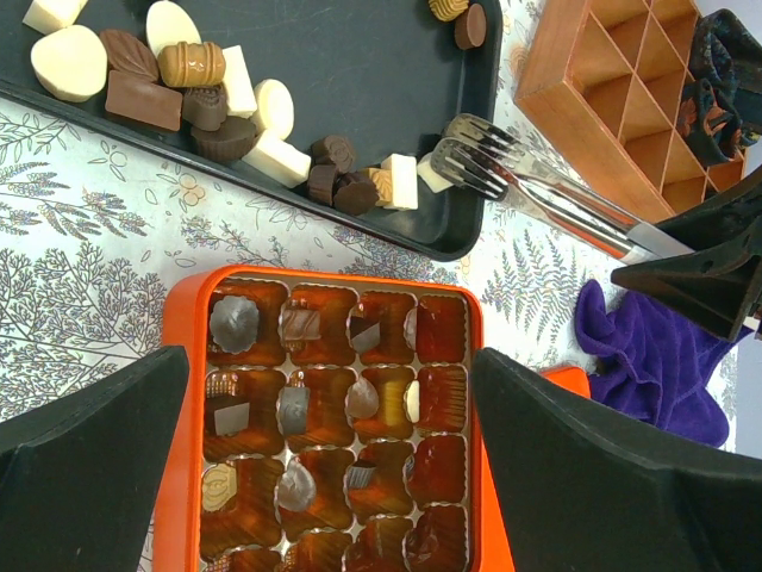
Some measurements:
- In this image, how far are the gripper's fingertips from the black tray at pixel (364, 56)? A rough figure will do.
- about 11 inches
- Within 2 inches, is the end effector aimed at the orange box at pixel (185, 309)?
- no
- How far across, left or right, is the chocolate at pixel (129, 54) from the jaws? A rough figure will do.
- left by 4 inches
- If the hand keeps moving straight where it points, how far until the fingertips are level with the chocolate at pixel (129, 54)? A rough figure will do.
- about 7 inches
